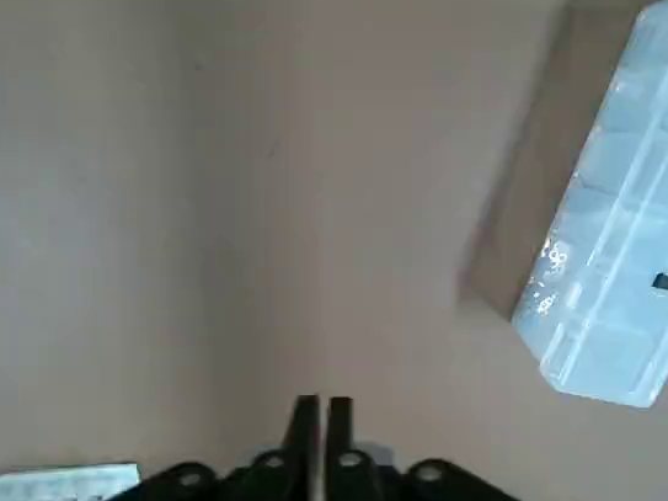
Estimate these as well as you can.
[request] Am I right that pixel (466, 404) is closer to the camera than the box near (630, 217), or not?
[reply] no
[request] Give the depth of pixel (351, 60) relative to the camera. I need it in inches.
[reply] roughly 17.4 inches
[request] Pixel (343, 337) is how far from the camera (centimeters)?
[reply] roughly 52.7 centimeters
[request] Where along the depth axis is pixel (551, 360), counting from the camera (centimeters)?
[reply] roughly 43.8 centimeters
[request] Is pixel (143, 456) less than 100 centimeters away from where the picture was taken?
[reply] yes
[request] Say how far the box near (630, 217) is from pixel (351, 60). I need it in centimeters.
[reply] roughly 28.3 centimeters
